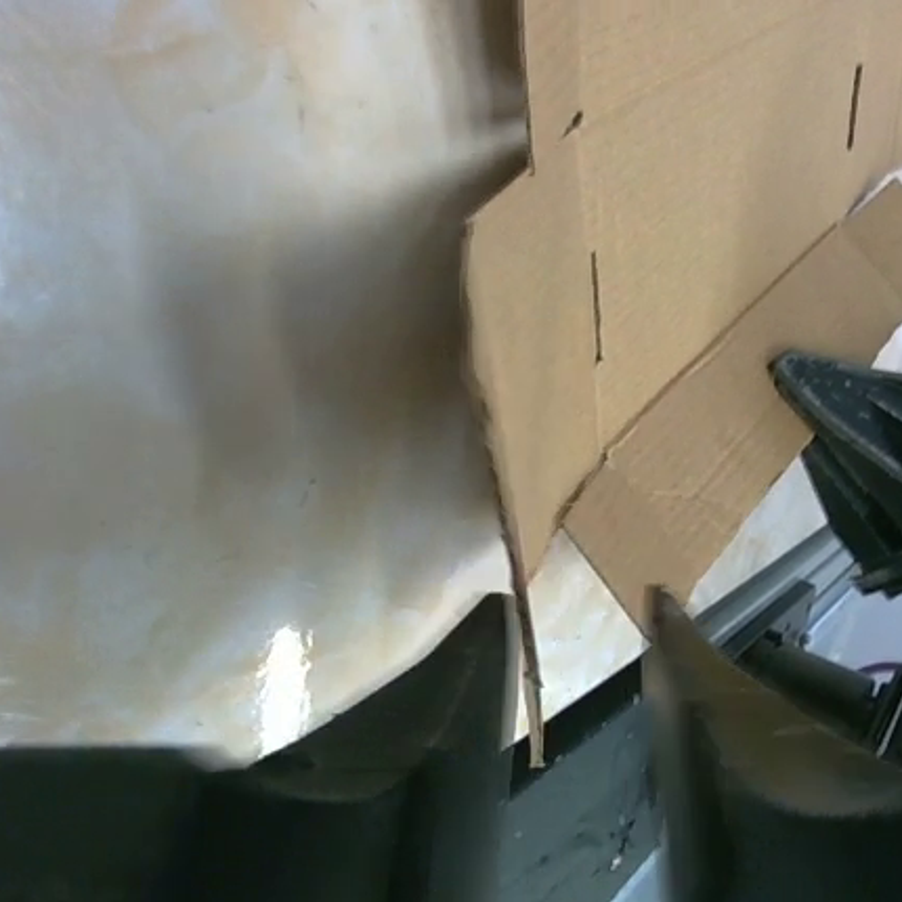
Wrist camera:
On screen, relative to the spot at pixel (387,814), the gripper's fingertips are higher.
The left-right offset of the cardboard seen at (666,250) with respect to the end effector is 24 mm right.
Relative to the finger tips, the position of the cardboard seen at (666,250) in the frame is higher.
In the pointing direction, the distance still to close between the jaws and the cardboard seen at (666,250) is 117 mm.
